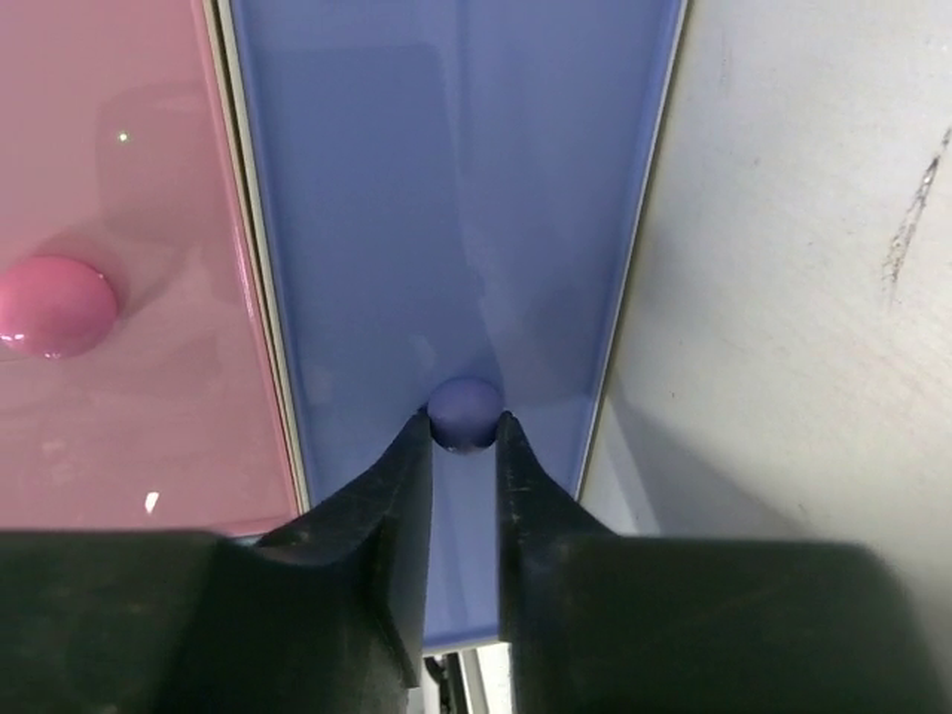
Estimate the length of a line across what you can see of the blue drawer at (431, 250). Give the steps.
Actual size ≈ 8.0 cm
Opposite edges: (271, 250), (629, 250)
Apparent size = 629 − 271 = 358 px
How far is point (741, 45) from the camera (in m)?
0.09
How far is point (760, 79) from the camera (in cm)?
8.8
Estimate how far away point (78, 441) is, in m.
0.14
